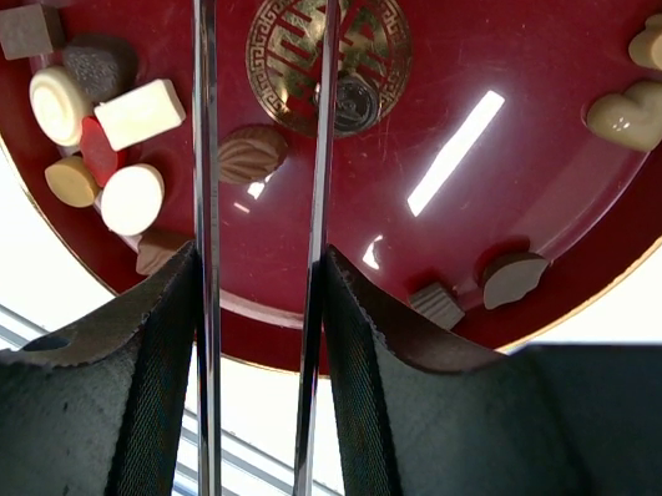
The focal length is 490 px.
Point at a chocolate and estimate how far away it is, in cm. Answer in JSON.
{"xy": [30, 31], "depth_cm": 20.7}
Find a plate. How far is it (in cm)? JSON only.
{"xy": [493, 10], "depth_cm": 19.1}
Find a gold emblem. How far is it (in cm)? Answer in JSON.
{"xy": [284, 40], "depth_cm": 20.7}
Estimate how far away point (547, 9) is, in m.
0.188
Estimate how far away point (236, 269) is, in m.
0.254
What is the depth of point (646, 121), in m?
0.186
